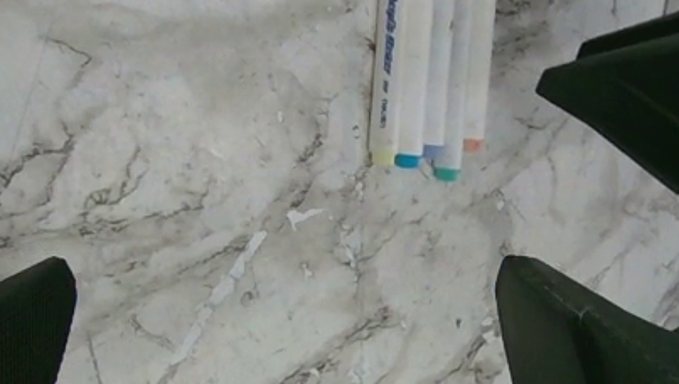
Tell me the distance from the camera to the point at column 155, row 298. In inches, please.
10.7 in.
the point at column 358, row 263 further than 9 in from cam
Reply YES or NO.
YES.
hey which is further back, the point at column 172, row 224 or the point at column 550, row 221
The point at column 550, row 221.
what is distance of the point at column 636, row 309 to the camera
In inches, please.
20.3 in.
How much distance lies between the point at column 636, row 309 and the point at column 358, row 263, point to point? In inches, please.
10.8 in.
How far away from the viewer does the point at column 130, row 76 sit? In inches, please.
9.6 in.
